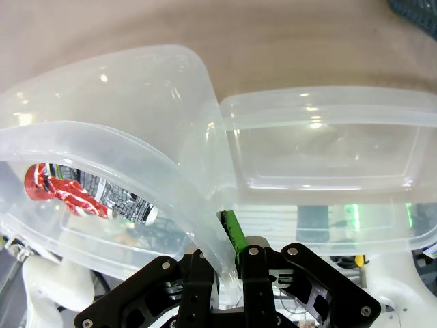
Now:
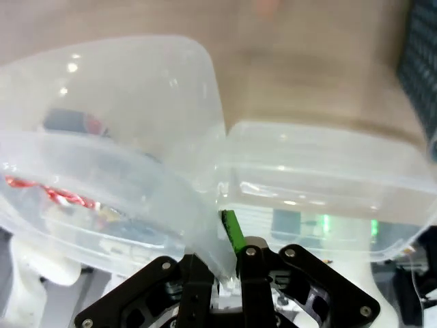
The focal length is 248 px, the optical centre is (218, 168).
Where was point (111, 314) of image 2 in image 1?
on the gripper
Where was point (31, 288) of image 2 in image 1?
[45, 314]
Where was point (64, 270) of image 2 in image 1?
[75, 293]
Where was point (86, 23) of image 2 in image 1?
[62, 26]
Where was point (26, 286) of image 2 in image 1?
[39, 313]
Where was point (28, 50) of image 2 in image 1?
[17, 66]
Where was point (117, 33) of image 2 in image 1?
[90, 27]
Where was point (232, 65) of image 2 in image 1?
[205, 33]
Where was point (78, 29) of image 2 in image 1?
[55, 33]
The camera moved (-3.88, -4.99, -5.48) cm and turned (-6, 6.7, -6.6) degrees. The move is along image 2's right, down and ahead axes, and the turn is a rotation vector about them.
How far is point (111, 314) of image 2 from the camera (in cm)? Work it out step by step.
Same point in image 1: it moves with the camera, so can't triangulate
Depth by eye ≈ 7.7 cm
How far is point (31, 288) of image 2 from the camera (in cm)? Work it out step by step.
Same point in image 1: (45, 314)
Lens distortion: too large to triangulate
Depth by eye ≈ 50.3 cm
